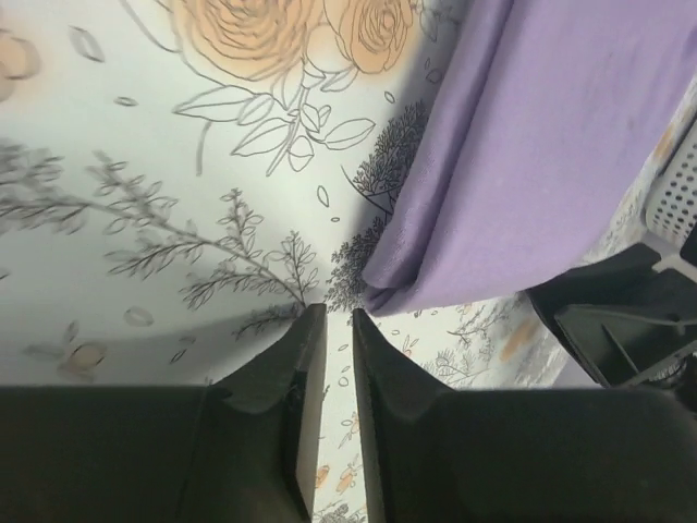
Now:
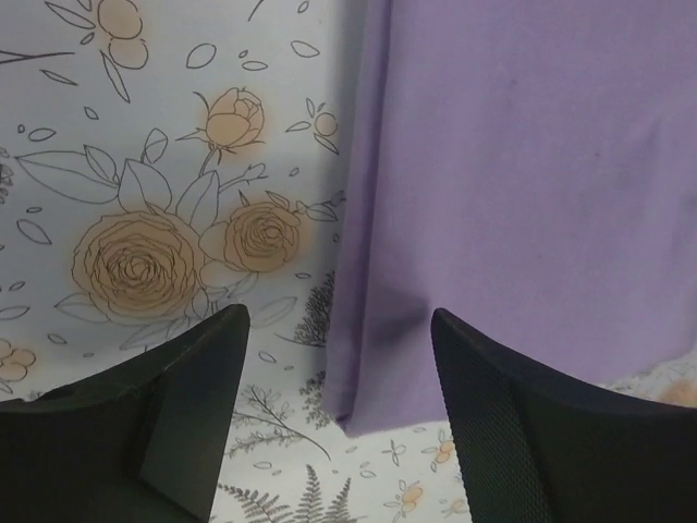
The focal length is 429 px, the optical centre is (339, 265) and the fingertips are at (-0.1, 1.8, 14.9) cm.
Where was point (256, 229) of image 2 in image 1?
[378, 6]
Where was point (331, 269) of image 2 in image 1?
[410, 103]
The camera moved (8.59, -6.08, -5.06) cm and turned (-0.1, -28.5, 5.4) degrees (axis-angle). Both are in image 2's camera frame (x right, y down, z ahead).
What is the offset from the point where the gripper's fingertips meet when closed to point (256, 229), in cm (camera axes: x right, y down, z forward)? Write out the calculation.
In image 1: (378, 6)
Lens distortion: small
Without the rotation = (378, 6) rotated by (0.1, 28.5, -5.4) degrees = (592, -56)
Parallax in x = 592 - 256 = 336 px
Pixels from centre = 592 - 339 = 253 px
Depth = (focal length × move right - pixels from centre × move ahead) / parallax = (429 × 8.59 - 253 × (-5.06)) / 336 = (3685.11 - (-1280.18)) / 336 = 4965.29 / 336 = 14.8 cm
Right of the camera = (x - centre x) × depth / focal length = (256 - 339) × 14.8 / 429 = -2.9 cm
Down from the camera = (y - centre y) × depth / focal length = (229 - 265) × 14.8 / 429 = -1.2 cm
From the fingertips = (right, down, depth) - fingertips = (-2.9, -1.2, 14.8) - (-0.1, 1.8, 14.9) = (-2.8, -3.0, -0.1) cm
Would closing now pinch that exact spot? no
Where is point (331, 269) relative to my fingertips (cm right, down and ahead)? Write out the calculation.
In image 1: (410, 103)
Lens distortion: small
Without the rotation = (410, 103) rotated by (0.1, 28.5, -5.4) degrees = (651, 44)
Parallax in x = 651 - 331 = 320 px
Pixels from centre = 651 - 339 = 312 px
Depth = (focal length × move right - pixels from centre × move ahead) / parallax = (429 × 8.59 - 312 × (-5.06)) / 320 = (3685.11 - (-1578.72)) / 320 = 5263.83 / 320 = 16.4 cm
Right of the camera = (x - centre x) × depth / focal length = (331 - 339) × 16.4 / 429 = -0.3 cm
Down from the camera = (y - centre y) × depth / focal length = (269 - 265) × 16.4 / 429 = 0.2 cm
From the fingertips = (right, down, depth) - fingertips = (-0.3, 0.2, 16.4) - (-0.1, 1.8, 14.9) = (-0.2, -1.6, 1.5) cm
Would closing now pinch that exact spot? no
